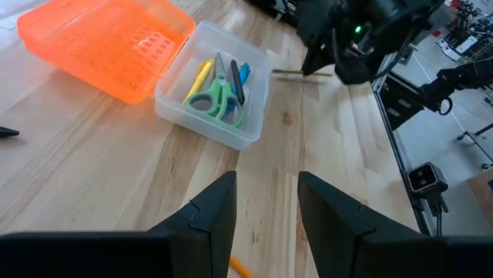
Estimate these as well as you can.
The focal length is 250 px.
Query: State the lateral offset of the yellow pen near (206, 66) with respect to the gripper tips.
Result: Left by 74 mm.
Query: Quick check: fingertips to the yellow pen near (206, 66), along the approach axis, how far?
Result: 291 mm.
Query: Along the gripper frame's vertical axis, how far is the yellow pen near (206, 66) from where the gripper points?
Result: Up by 33 mm.
